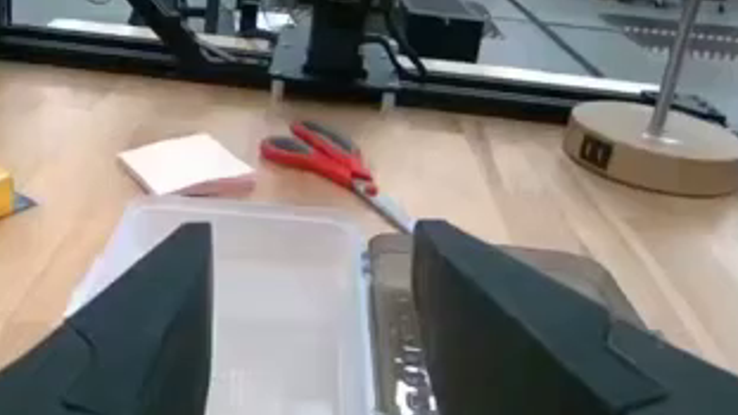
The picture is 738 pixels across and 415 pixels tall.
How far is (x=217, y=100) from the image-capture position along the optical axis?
70.3cm

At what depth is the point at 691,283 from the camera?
0.526m

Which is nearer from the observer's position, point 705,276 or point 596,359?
point 596,359

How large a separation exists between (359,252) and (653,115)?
0.359 m

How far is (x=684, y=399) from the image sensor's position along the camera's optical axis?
2.68 inches

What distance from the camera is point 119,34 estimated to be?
76.2 centimetres

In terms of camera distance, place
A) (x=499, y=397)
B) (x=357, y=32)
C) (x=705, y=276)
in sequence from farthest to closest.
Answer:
1. (x=357, y=32)
2. (x=705, y=276)
3. (x=499, y=397)

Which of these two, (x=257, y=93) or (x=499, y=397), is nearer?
(x=499, y=397)

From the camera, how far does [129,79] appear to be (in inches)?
28.51

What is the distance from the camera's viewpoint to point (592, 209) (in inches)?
23.96

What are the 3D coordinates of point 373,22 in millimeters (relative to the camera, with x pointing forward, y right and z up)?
(722, 3, 174)

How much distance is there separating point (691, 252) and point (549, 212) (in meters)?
0.095

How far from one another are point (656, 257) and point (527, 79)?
0.331 m

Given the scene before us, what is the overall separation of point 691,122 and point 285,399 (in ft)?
1.730

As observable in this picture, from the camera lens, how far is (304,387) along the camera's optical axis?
1.202 ft

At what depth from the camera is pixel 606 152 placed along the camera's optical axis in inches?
26.45

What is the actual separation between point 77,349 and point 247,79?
69.2 centimetres

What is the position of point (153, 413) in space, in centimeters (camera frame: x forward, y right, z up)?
(6.8, -1.9, -1.8)

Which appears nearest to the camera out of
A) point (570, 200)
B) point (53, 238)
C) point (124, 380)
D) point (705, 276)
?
point (124, 380)

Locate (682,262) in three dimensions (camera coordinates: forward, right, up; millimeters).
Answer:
(553, 205, -34)

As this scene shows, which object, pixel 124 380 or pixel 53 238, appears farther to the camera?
pixel 53 238

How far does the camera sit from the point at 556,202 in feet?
2.009

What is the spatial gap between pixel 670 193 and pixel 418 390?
1.226ft
